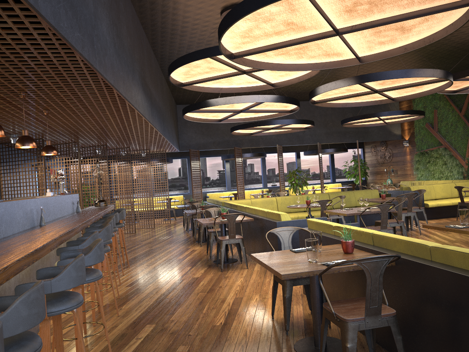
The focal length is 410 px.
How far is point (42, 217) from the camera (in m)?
4.454
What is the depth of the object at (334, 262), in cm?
308.0
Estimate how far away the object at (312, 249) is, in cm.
318.4
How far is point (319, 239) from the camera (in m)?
3.541
